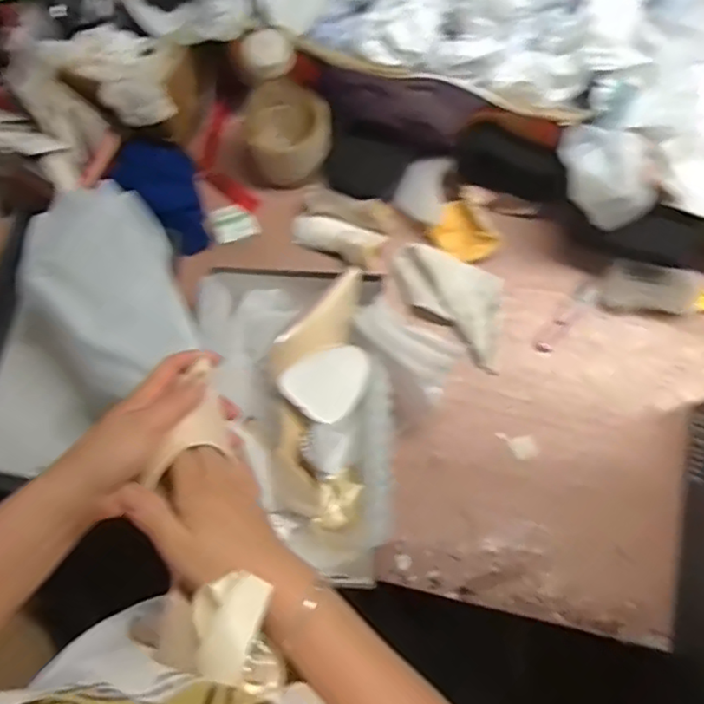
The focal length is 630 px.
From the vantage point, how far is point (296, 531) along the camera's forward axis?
2.088 ft

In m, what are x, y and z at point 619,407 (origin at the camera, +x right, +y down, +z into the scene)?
(0.289, 0.061, 0.678)

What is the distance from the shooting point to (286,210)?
0.73 metres

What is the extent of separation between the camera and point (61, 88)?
2.101ft

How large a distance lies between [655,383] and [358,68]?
455mm

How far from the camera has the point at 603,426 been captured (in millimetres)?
673

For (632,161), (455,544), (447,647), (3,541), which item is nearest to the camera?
(3,541)

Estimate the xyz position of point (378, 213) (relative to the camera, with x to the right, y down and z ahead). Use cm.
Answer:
(3.0, -15.6, 70.9)

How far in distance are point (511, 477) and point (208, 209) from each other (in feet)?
1.49

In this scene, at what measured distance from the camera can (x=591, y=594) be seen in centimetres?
63.1

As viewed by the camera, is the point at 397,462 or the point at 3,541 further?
the point at 397,462

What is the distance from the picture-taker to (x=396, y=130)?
743 mm

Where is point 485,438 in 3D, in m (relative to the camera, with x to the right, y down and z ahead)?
(0.145, 0.093, 0.677)

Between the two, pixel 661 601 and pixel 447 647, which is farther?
pixel 447 647

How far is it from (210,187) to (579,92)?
0.41 metres

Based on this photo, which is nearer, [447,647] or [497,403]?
[497,403]

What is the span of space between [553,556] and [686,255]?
0.36m

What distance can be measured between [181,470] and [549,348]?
431 millimetres

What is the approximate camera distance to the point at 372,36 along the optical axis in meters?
0.62

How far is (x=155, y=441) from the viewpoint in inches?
17.55

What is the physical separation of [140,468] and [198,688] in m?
0.16

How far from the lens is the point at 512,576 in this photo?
2.100 feet

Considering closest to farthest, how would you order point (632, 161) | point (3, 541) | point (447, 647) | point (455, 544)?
1. point (3, 541)
2. point (632, 161)
3. point (455, 544)
4. point (447, 647)
